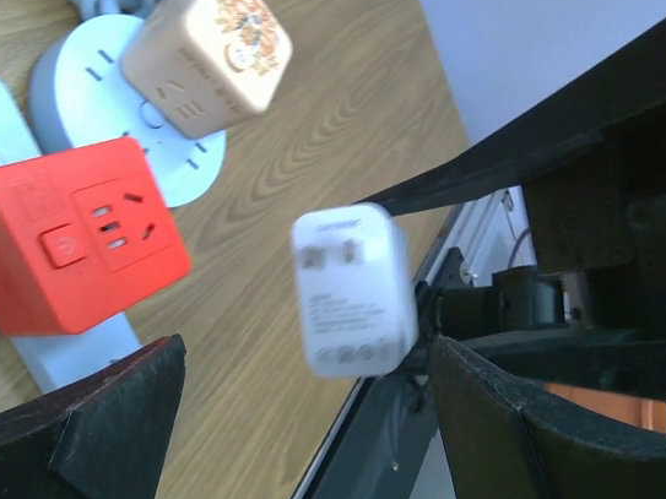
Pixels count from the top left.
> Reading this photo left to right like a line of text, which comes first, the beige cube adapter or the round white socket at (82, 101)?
the round white socket
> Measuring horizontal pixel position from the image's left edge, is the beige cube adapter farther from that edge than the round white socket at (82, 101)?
yes
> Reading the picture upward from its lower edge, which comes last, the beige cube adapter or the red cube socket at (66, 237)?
the beige cube adapter
